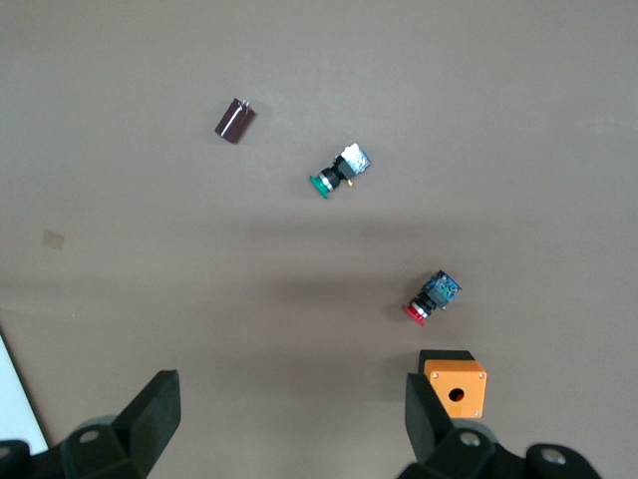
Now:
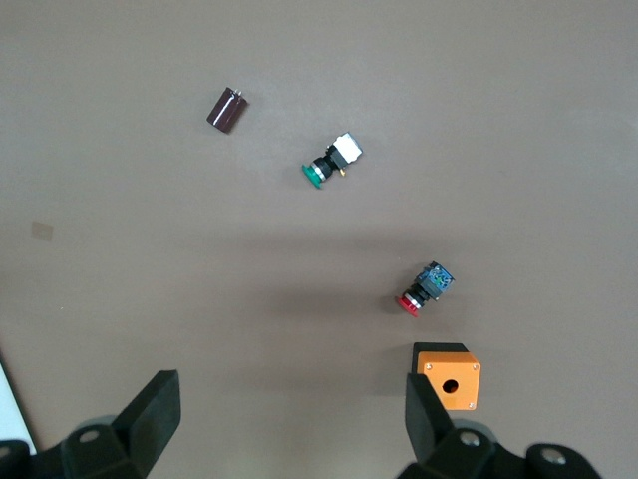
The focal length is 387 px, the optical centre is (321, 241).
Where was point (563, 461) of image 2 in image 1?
on the gripper
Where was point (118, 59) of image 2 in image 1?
[126, 70]
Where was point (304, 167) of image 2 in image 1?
[312, 177]
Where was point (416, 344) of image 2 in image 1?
[422, 352]
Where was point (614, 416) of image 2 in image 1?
[620, 423]
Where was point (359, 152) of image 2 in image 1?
[367, 162]
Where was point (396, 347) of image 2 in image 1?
[402, 354]
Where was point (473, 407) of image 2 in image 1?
[478, 415]
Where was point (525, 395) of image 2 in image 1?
[531, 402]
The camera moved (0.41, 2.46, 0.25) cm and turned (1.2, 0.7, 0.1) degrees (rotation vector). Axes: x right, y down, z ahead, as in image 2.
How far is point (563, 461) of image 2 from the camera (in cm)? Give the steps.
In image 1: it moves with the camera, so can't triangulate
Depth ≈ 9.2 cm
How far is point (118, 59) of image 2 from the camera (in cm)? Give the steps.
In image 1: (126, 70)
Lens distortion: small
Without the rotation = (126, 70) rotated by (-1.2, -0.7, -0.1) degrees = (122, 79)
Parallax in y = 79 − 59 = 20 px
Pixels from centre = 79 − 241 = -162 px
Depth = (focal length × move down − pixels from centre × move ahead) / parallax = (387 × 2.46 − (-162) × 0.25) / 20 = (952.02 − (-40.5)) / 20 = 992.52 / 20 = 49.6 cm
